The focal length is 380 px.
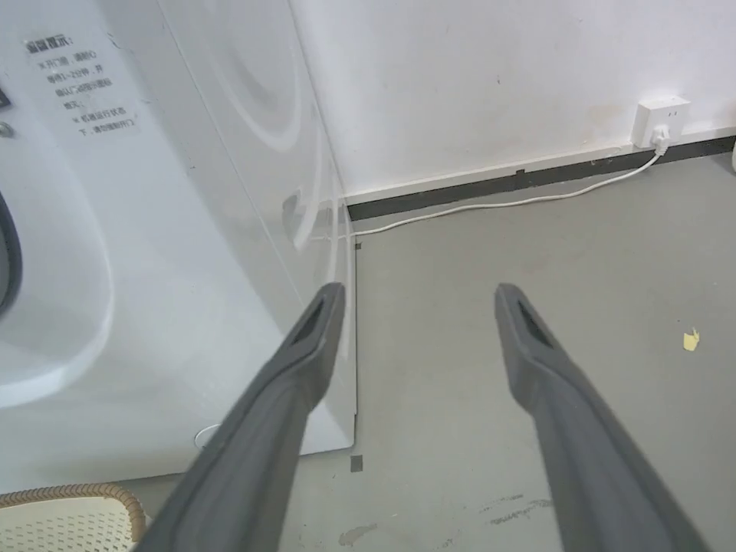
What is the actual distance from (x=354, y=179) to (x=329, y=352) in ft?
2.504

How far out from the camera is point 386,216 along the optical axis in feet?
2.863

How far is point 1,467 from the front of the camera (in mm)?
479

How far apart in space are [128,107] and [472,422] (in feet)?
1.609

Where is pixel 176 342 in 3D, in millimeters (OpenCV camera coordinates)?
(-155, 54, 321)

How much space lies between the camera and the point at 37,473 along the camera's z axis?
19.37 inches

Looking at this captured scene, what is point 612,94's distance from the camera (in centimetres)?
69.4

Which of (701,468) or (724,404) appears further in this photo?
(724,404)

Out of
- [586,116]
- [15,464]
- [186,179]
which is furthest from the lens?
[586,116]

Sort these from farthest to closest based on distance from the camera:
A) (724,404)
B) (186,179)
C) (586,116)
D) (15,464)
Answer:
(586,116)
(15,464)
(724,404)
(186,179)

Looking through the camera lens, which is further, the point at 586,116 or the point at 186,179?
the point at 586,116

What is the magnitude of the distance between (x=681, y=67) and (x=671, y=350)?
0.580 metres

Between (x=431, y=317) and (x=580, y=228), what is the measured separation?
361 millimetres

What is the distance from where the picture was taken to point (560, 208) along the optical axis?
2.488 feet

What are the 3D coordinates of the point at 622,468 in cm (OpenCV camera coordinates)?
(4.3, 3.3, 5.9)

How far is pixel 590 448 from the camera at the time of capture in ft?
0.208

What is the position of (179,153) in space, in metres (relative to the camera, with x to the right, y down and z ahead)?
(-0.102, -0.067, 0.214)

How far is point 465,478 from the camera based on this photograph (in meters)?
0.454

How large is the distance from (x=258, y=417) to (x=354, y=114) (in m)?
0.737

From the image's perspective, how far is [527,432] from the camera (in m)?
0.472

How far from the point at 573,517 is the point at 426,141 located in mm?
771

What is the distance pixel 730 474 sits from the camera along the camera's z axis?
375 millimetres

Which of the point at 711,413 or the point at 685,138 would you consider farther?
the point at 685,138
